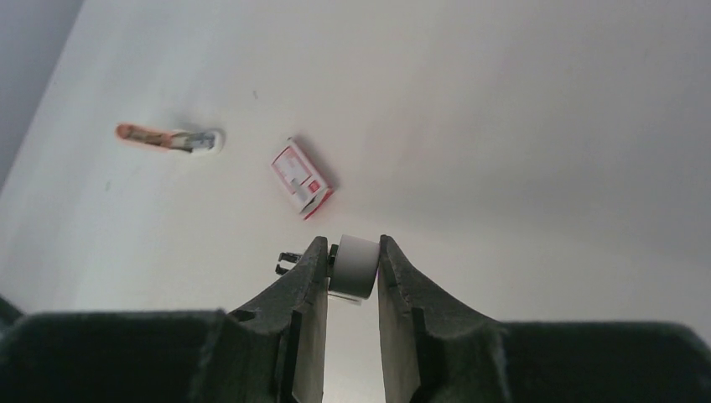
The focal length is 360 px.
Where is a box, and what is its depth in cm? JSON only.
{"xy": [307, 188], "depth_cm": 33.3}
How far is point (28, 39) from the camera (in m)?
0.61
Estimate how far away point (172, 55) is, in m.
0.48
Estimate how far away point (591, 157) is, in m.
0.26
